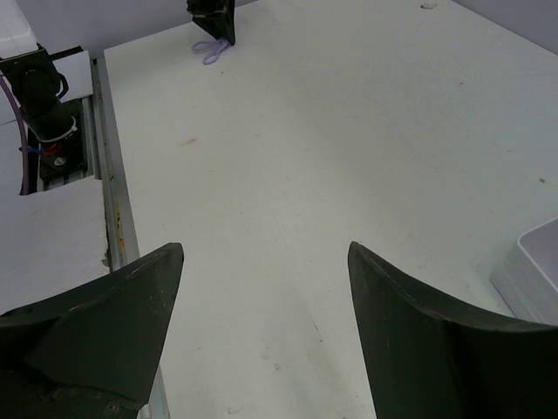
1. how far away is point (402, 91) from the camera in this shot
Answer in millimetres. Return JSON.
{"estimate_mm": 537}
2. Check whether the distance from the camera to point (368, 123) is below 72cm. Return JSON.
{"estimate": true}
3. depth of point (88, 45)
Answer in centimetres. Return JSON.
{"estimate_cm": 76.5}
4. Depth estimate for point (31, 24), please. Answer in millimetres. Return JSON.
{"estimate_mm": 702}
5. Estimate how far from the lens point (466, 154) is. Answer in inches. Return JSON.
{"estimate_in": 17.5}
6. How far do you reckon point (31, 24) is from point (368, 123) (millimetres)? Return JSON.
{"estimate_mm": 724}
